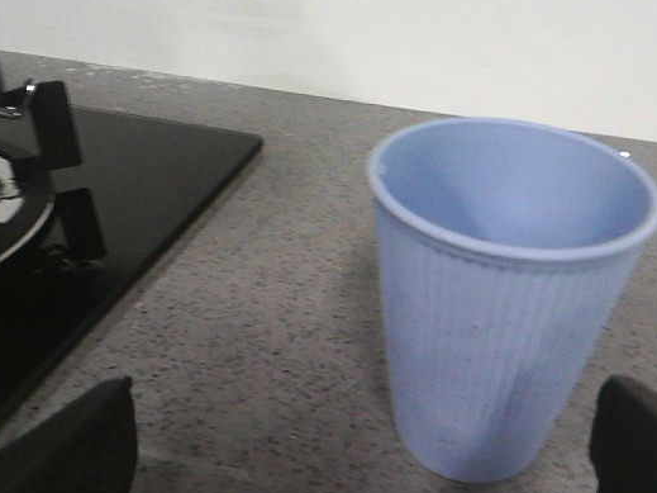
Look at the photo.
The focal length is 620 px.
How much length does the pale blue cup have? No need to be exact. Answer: roughly 11 cm
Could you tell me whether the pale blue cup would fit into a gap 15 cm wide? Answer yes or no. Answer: yes
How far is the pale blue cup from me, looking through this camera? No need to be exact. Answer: roughly 15 cm
